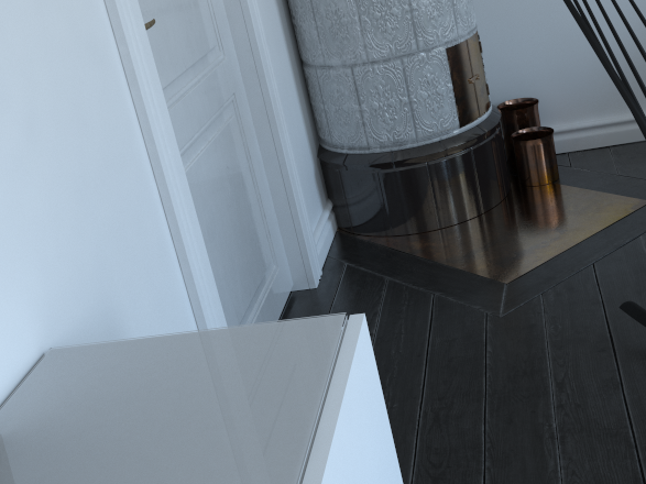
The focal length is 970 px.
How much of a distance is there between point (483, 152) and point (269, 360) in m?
7.32

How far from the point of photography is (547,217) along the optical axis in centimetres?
358

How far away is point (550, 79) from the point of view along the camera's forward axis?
409cm

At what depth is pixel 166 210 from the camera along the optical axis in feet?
7.37

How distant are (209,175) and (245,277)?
369 millimetres

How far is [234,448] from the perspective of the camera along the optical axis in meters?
10.2

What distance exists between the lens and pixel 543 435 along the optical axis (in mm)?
2382

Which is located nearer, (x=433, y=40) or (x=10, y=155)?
(x=10, y=155)

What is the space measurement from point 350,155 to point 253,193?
670 millimetres

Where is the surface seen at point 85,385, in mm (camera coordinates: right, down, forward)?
(-2563, 1540, 10545)

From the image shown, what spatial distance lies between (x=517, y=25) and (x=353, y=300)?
1502 millimetres

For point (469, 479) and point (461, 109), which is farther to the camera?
point (461, 109)

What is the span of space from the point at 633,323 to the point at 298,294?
3.85 ft

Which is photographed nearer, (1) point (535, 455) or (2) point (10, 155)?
(2) point (10, 155)

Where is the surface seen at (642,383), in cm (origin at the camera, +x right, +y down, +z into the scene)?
(81, 36, 249)

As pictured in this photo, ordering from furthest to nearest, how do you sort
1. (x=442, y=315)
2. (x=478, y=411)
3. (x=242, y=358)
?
(x=242, y=358) → (x=442, y=315) → (x=478, y=411)

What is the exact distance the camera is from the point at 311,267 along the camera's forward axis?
3.42 metres

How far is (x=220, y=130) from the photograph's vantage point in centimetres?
290

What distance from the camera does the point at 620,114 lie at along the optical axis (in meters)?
4.10

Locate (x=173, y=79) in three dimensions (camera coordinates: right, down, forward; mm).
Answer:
(-400, -434, 2562)

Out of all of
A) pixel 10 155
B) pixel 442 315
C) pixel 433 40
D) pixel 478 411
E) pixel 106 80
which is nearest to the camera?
pixel 10 155

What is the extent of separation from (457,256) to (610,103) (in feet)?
3.87

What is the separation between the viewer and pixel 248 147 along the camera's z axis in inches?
124
